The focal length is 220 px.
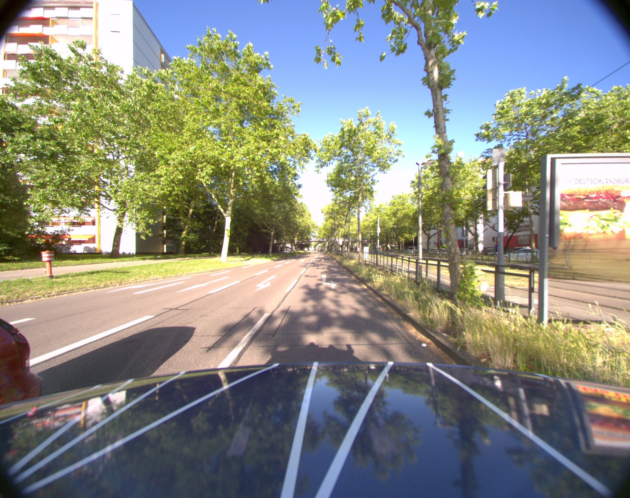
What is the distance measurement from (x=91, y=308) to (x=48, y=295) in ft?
10.3

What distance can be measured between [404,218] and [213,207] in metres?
36.3

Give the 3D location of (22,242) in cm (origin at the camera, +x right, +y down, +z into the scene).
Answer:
(-1924, -56, 1450)

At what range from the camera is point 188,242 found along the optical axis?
34722 millimetres

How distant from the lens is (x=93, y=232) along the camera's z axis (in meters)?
33.8

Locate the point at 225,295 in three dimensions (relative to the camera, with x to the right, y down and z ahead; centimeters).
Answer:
(-358, 173, 873)

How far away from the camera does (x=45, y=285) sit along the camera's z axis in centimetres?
928

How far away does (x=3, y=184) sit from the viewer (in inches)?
532

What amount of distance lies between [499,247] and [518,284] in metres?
2.19

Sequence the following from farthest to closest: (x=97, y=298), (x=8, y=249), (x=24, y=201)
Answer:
(x=24, y=201), (x=8, y=249), (x=97, y=298)

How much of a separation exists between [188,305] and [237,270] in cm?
1194

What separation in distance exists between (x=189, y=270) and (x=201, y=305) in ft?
35.7

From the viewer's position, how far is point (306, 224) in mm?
60062

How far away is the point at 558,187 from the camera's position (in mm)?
3129

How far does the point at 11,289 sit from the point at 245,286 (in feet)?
27.6

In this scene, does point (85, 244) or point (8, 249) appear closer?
point (8, 249)

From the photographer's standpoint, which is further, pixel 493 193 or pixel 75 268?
pixel 75 268

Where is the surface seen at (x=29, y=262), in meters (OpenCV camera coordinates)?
(-18.45, 0.74, 14.26)

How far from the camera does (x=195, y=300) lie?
25.8 feet

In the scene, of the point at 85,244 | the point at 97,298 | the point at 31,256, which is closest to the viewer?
the point at 97,298

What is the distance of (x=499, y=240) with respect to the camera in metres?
5.44

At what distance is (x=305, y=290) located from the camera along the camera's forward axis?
9160mm

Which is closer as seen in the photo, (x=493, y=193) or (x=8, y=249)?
(x=493, y=193)
